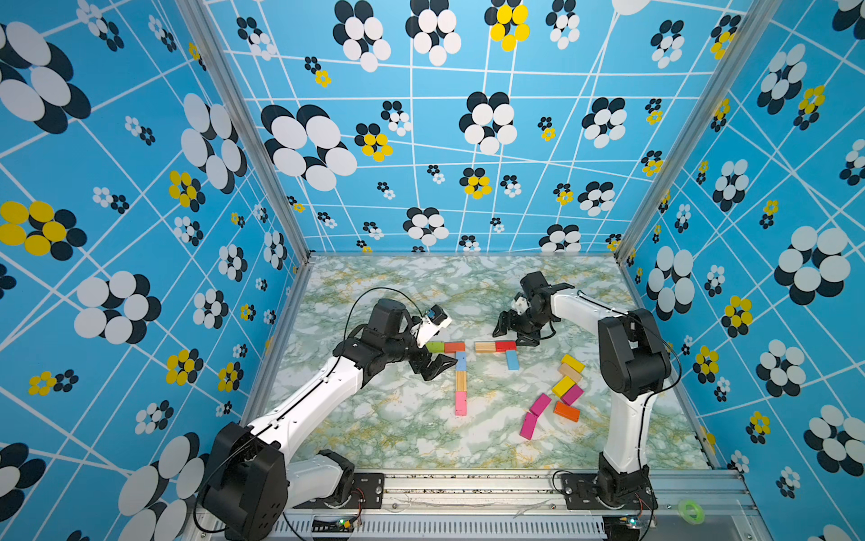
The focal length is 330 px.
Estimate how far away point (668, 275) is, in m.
1.019
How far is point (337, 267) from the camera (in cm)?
119.7
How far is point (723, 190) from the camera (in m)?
0.819
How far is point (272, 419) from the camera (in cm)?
44.9
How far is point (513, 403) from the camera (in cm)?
88.3
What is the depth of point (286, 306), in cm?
114.4
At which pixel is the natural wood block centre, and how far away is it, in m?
(481, 347), 0.981 m
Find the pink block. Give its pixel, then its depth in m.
(460, 398), 0.885 m
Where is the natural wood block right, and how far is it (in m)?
(572, 373), 0.919 m
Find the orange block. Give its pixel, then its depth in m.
(574, 414), 0.863 m
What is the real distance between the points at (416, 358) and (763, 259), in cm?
78.0
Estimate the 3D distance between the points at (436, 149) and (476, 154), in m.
0.117
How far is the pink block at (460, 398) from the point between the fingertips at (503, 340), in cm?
21.6
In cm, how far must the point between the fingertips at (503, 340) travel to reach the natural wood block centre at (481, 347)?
6.9
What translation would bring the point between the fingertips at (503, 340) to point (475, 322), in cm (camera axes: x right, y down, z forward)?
-8.0, -4.7, 6.0
